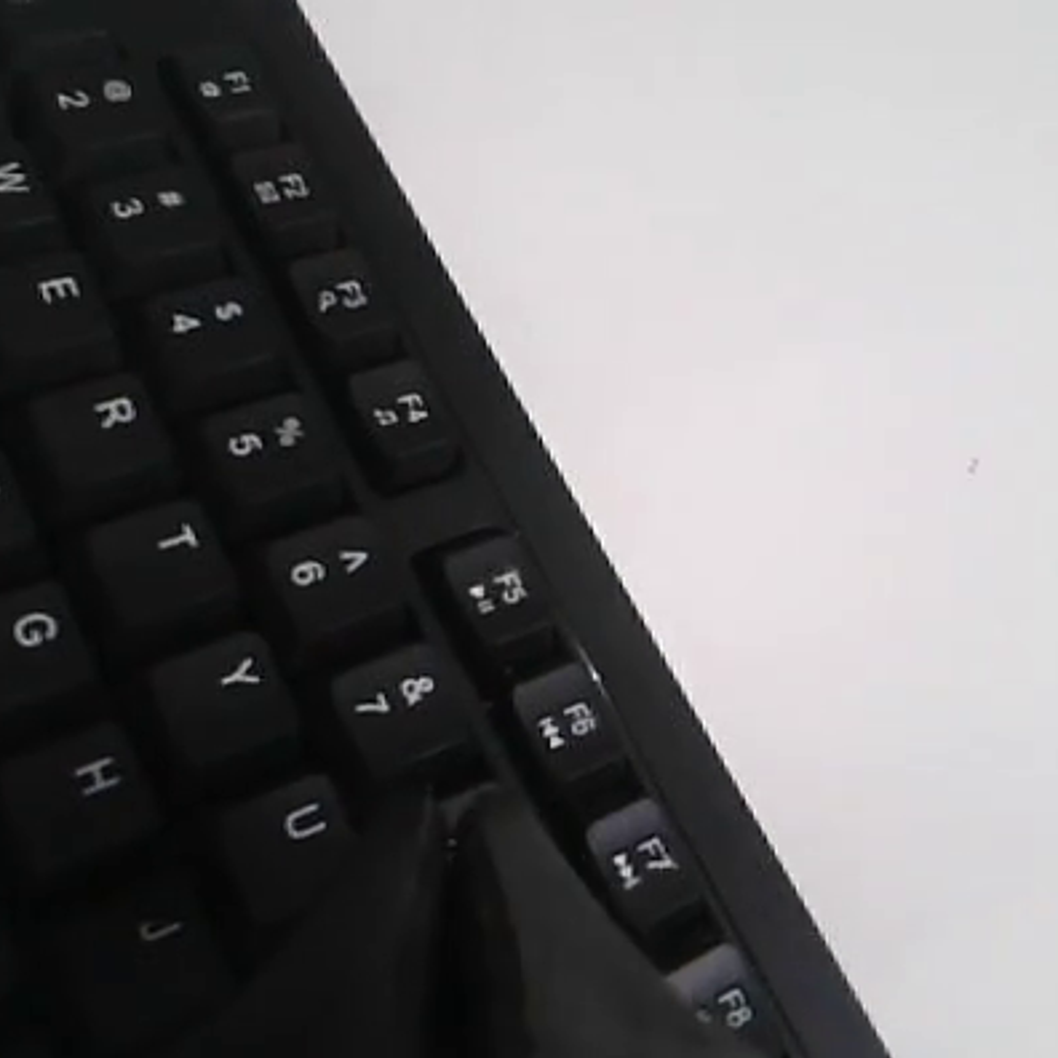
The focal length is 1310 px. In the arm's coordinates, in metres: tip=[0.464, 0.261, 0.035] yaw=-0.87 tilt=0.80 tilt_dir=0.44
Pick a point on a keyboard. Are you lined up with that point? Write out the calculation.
Keyboard: pixel (76, 506)
Where the gripper would land if it went straight down: (373, 991)
Offset right in the image ~ -0.039 m
Offset up in the image ~ 0.055 m
Image right, in the arm's axes = (cos(yaw), sin(yaw)) = (cos(-0.87), sin(-0.87)) = (0.645, -0.764)
Image up, in the arm's axes = (-sin(yaw), cos(yaw)) = (0.764, 0.645)
Move = offset right * image right + offset up * image up = -0.039 * (0.645, -0.764) + 0.055 * (0.764, 0.645) = (0.017, 0.065) m
Target = tip + move = (0.464, 0.261) + (0.017, 0.065) = (0.481, 0.326) m
Length of the move = sqrt(0.017**2 + 0.065**2) = 0.067 m
Lined up (within 0.02 m)? 0.067 >= 0.02, so no
